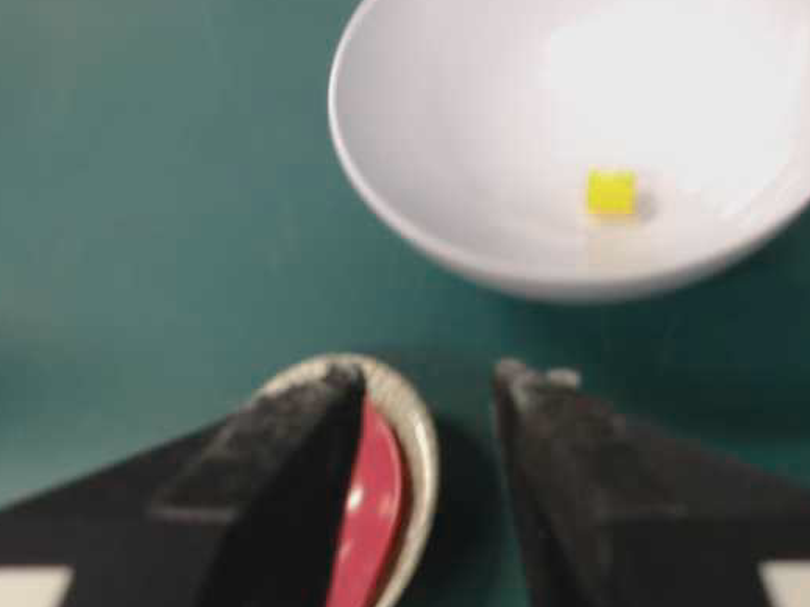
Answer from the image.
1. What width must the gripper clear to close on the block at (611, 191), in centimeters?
1.6 centimeters
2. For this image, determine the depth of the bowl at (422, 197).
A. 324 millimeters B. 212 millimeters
A
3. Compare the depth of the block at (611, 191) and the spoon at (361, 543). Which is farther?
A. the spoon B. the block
B
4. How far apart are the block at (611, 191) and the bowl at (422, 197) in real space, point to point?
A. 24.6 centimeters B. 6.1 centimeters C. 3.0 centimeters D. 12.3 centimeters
B
